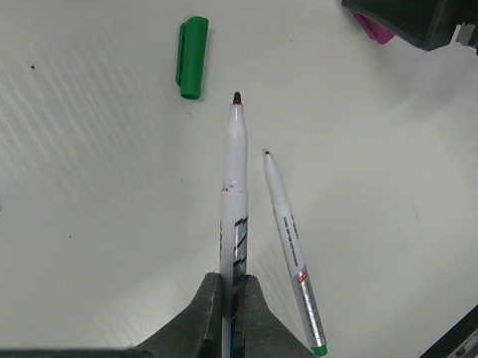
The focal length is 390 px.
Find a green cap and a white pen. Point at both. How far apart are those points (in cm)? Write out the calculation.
Green cap: pixel (194, 31), depth ≈ 20.5 cm
White pen: pixel (294, 255), depth ≈ 23.5 cm
Offset in the image plane ≈ 13.1 cm
Depth offset = 23.5 - 20.5 = 3.0 cm
Distance = √(offset in the image plane² + depth offset²) = √(13.1² + 3.0²) = 13.4 cm
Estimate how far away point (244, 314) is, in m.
0.102
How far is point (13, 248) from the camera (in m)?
0.185
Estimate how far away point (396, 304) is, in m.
0.277
